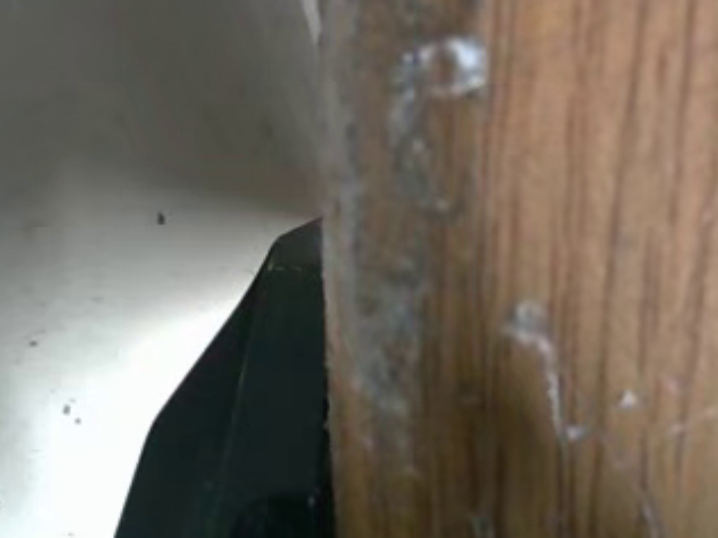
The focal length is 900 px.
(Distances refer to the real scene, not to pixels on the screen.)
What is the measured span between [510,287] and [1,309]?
0.077 meters

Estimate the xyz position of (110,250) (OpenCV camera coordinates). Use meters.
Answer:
(-0.032, -0.003, 0.119)

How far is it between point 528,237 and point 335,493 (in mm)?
22

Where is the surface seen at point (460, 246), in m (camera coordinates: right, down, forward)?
(0.006, -0.001, 0.053)

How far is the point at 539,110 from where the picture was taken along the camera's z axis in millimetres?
50

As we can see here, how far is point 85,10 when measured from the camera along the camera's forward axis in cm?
11.6

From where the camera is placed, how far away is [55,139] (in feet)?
0.371

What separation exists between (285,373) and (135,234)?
2.34 inches

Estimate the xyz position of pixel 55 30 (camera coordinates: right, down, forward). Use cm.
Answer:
(-3.8, -3.0, 11.3)

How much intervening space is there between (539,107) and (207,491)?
0.035m

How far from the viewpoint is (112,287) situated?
12.0 centimetres

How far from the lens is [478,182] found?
0.169 feet

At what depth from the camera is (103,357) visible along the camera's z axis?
12.0cm

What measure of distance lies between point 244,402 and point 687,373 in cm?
3.2

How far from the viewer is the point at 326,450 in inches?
2.53

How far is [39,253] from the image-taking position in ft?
0.370

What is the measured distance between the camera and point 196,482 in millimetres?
65
